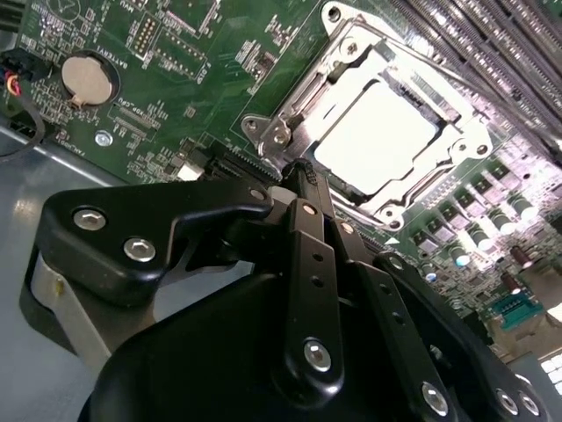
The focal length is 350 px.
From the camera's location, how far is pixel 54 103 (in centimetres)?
15.5

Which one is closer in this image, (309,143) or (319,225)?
(319,225)

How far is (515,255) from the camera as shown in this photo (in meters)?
0.20

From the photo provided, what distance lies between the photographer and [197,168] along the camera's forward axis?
15.3cm

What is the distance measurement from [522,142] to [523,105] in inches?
0.85

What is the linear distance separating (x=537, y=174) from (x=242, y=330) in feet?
0.58

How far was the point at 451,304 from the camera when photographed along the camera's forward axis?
9.11 inches

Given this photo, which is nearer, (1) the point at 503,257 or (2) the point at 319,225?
(2) the point at 319,225

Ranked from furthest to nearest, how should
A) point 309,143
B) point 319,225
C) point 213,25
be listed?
point 309,143 > point 213,25 > point 319,225

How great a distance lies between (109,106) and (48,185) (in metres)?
0.05

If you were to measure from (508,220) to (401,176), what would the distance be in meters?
0.07

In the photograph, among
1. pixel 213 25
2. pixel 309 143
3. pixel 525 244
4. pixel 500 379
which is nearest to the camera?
pixel 500 379

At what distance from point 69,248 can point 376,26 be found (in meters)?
0.13

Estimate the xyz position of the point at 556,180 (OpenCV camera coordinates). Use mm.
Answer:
(142, -14, 177)

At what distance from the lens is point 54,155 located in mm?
162

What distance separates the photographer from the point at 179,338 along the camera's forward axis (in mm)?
64

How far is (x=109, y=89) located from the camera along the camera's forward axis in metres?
0.14

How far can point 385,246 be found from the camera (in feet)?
0.66

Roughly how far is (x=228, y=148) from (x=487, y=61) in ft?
0.38

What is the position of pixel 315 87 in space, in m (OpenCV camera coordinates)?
(0.015, -0.050, 0.144)

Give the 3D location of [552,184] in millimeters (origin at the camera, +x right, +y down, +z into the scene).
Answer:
(141, -12, 178)

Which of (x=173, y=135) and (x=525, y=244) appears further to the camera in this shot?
(x=525, y=244)

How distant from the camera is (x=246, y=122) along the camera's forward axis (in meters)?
0.16
